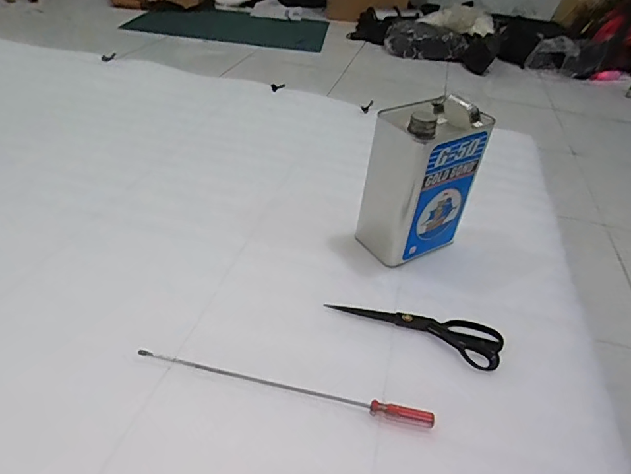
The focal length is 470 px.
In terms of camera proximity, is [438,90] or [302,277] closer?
[302,277]

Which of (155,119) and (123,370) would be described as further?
(155,119)

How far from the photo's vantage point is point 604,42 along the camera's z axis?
216.2cm

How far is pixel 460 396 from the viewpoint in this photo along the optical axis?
565mm

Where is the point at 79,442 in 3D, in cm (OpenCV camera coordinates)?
(-25.1, 21.9, 49.9)

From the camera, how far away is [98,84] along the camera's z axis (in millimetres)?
1200

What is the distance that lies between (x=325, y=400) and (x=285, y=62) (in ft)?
4.98

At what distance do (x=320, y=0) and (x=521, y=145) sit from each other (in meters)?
1.70

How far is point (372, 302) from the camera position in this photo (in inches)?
27.55

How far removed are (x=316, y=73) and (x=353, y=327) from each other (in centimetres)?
137.6

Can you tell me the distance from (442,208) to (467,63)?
1.42 metres

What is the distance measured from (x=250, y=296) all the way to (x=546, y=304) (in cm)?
46.2

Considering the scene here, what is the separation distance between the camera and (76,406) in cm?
52.6

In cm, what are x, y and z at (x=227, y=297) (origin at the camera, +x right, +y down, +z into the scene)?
(-12.6, 8.6, 66.7)

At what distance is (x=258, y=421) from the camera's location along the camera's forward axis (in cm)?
51.4

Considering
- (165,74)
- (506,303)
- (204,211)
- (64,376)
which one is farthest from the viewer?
(165,74)

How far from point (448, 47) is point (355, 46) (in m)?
0.38

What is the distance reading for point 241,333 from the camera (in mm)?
623

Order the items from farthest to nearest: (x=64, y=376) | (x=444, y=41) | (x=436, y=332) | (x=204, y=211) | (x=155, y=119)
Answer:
(x=444, y=41) → (x=155, y=119) → (x=204, y=211) → (x=436, y=332) → (x=64, y=376)

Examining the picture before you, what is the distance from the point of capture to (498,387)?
589 mm

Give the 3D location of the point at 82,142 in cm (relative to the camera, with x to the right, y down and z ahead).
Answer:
(-48.0, -19.5, 96.4)

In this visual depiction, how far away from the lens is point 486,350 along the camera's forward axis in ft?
2.08

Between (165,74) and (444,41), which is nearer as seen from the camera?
(165,74)
